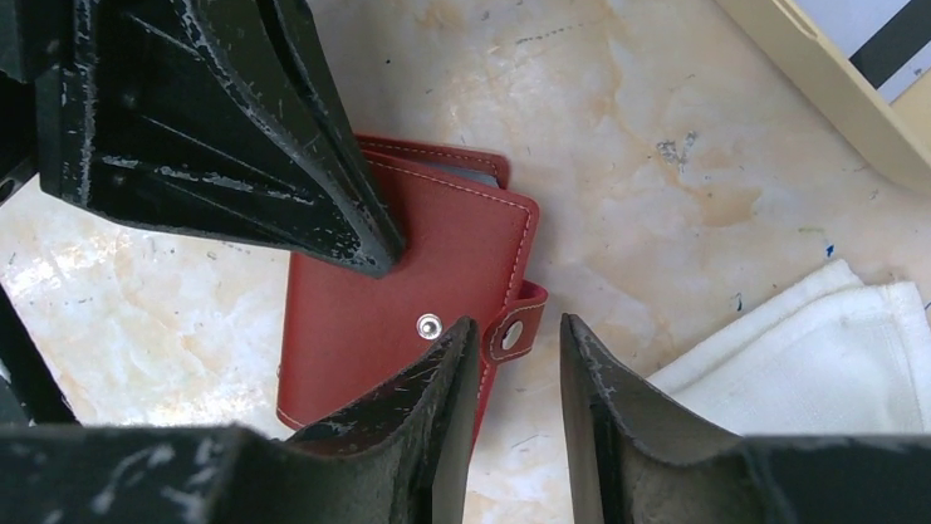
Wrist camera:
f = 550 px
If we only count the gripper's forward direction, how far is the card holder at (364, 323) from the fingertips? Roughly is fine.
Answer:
2 cm
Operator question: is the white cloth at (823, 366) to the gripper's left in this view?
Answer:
no
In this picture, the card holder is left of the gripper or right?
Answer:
left
